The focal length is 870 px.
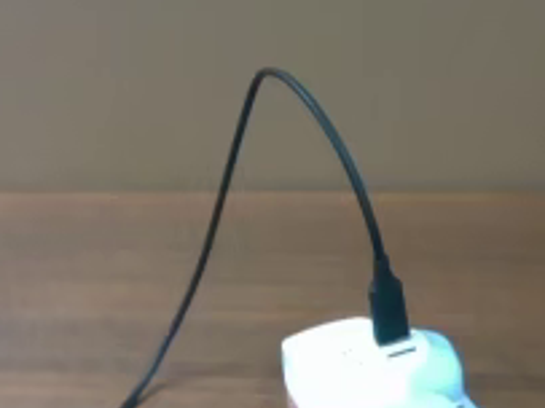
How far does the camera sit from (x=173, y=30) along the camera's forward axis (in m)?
0.642

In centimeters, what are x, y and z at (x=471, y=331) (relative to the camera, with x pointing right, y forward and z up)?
(10.8, 46.1, -6.9)

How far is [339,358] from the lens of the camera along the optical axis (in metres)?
0.354

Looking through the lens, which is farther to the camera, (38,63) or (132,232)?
(38,63)

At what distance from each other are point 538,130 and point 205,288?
0.260 m

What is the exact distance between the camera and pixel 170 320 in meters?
0.515

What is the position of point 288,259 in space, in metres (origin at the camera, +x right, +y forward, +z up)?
(0.013, 0.564, -0.035)

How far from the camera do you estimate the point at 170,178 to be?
69.6cm

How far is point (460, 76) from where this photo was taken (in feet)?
1.981

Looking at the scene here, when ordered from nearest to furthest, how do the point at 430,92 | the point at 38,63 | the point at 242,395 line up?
1. the point at 242,395
2. the point at 430,92
3. the point at 38,63

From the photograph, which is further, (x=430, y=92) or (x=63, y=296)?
(x=430, y=92)

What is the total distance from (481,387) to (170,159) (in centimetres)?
34.8

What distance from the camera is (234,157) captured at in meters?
0.653

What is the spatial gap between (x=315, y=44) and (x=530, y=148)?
17.2cm

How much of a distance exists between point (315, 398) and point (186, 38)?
36.8 cm

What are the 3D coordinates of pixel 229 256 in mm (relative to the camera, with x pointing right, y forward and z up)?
(-25, 578, -34)

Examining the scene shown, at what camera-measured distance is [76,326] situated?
52.2cm

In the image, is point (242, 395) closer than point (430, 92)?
Yes

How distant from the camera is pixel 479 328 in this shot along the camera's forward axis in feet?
1.518

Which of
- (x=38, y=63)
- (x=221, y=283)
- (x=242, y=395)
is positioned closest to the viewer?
(x=242, y=395)

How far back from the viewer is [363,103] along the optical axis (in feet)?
2.069

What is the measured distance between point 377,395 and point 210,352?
0.160m

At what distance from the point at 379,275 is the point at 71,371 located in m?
0.204
